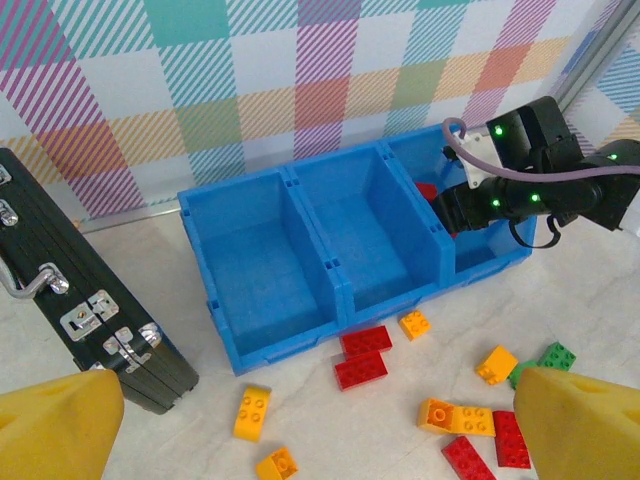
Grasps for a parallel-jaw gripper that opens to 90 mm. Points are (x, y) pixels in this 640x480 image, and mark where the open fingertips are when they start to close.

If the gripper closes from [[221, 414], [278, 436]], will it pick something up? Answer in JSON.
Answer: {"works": true}

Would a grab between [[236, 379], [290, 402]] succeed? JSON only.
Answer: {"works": false, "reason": "blocked"}

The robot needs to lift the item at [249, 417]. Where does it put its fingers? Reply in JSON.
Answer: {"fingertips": [[232, 408], [273, 418]]}

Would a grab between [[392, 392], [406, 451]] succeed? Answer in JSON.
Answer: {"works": false, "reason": "misses"}

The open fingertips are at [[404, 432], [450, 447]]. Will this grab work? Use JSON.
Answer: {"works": false, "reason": "blocked"}

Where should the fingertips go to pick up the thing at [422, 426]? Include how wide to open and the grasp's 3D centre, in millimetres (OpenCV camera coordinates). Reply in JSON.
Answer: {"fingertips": [[411, 411], [453, 424]], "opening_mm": 55, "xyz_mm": [150, 225, 496]}

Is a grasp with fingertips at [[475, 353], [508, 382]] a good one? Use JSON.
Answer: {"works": true}

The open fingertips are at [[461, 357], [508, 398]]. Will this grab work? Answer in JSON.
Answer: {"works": true}

